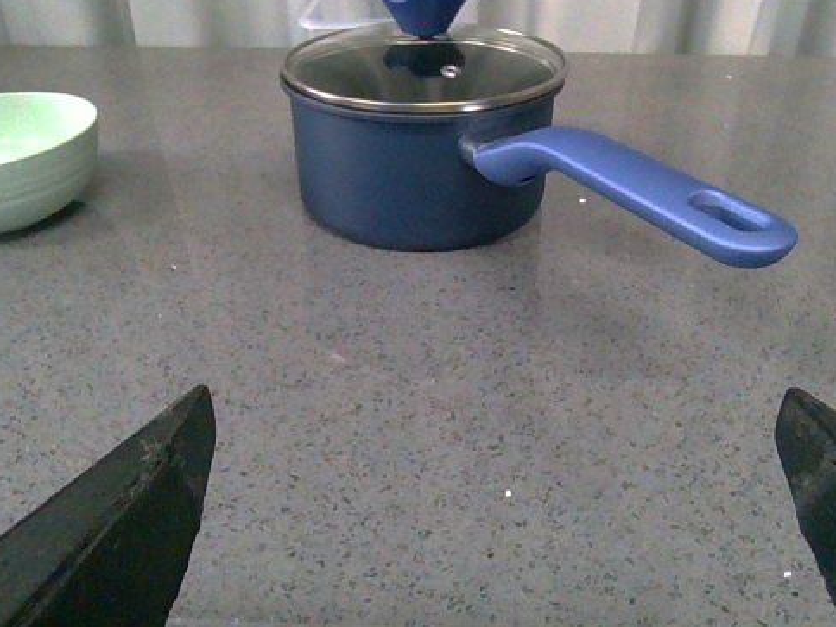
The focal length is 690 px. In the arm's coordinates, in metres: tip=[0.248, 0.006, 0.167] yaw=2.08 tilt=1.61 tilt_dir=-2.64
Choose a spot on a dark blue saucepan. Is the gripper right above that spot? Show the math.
Dark blue saucepan: at (422, 135)
Spot straight below the gripper: below the picture
Error right in the picture ≈ -0.011 m
Error up in the picture ≈ 0.261 m
Picture right, in the arm's axes = (cos(yaw), sin(yaw)) = (cos(2.08), sin(2.08)) = (-0.487, 0.873)
Picture up, in the arm's axes = (-sin(yaw), cos(yaw)) = (-0.873, -0.487)
Move = error right × picture right + error up × picture up = -0.011 × (-0.487, 0.873) + 0.261 × (-0.873, -0.487) = (-0.222, -0.137) m
Target = tip + move = (0.248, 0.006) + (-0.222, -0.137) = (0.026, -0.131) m
Length of the move = √((-0.222)² + (-0.137)²) = 0.261 m
Lined up (within 0.02 m)? 0.261 ≥ 0.02, so no
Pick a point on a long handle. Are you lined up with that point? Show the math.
Long handle: at (641, 192)
Spot straight below the gripper: below the picture
Error right in the picture ≈ 0.069 m
Error up in the picture ≈ 0.152 m
Picture right, in the arm's axes = (cos(yaw), sin(yaw)) = (cos(2.08), sin(2.08)) = (-0.487, 0.873)
Picture up, in the arm's axes = (-sin(yaw), cos(yaw)) = (-0.873, -0.487)
Move = error right × picture right + error up × picture up = 0.069 × (-0.487, 0.873) + 0.152 × (-0.873, -0.487) = (-0.166, -0.014) m
Target = tip + move = (0.248, 0.006) + (-0.166, -0.014) = (0.082, -0.008) m
Length of the move = √((-0.166)² + (-0.014)²) = 0.167 m
Lined up (within 0.02 m)? 0.167 ≥ 0.02, so no
